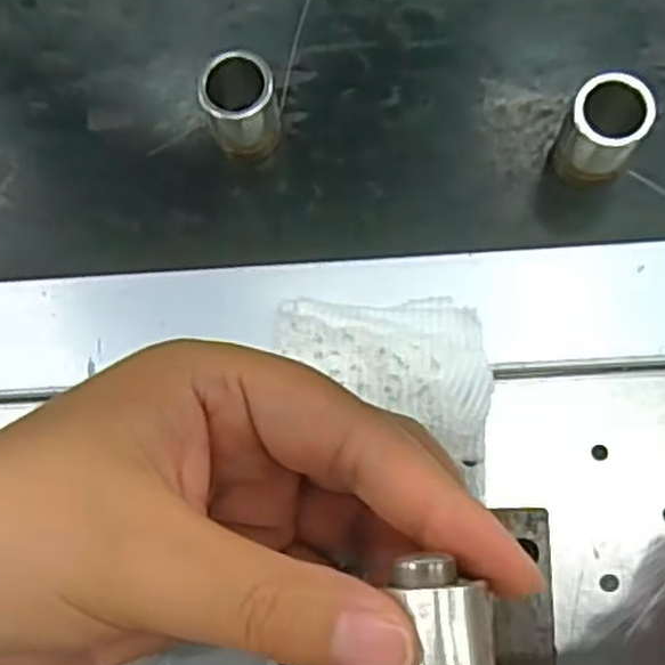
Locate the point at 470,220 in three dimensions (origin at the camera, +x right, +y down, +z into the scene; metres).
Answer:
(0.044, -0.034, 0.270)

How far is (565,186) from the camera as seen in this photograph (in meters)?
0.272

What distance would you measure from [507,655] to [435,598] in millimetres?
87

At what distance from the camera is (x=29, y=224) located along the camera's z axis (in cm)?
27.3

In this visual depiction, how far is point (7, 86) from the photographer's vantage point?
285mm

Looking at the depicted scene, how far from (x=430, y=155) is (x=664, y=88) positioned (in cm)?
7.8

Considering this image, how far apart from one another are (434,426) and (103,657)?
11.0cm

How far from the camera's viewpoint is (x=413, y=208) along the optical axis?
270 millimetres

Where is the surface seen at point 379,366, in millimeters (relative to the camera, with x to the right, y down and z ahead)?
(14, 12, 247)

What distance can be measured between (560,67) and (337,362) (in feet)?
0.409

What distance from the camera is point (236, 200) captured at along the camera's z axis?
0.274 meters

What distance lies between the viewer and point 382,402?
0.240m

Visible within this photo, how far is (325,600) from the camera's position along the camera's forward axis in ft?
0.474

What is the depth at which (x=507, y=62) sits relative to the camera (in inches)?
11.11

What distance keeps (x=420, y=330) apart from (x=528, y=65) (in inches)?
3.94

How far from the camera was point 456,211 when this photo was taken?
271 millimetres

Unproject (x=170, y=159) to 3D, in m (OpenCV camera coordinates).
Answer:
(-0.055, -0.057, 0.279)
